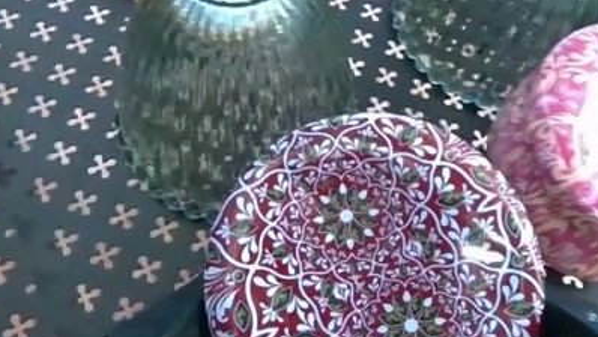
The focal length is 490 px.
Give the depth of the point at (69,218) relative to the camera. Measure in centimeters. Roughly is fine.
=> 13 centimeters.
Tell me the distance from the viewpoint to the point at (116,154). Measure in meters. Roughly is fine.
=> 0.14 meters.
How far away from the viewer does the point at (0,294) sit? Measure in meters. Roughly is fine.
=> 0.12 meters.
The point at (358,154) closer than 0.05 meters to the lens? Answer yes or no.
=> No.
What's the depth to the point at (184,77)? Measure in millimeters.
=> 110 millimeters.
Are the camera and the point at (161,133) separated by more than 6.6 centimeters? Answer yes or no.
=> Yes.
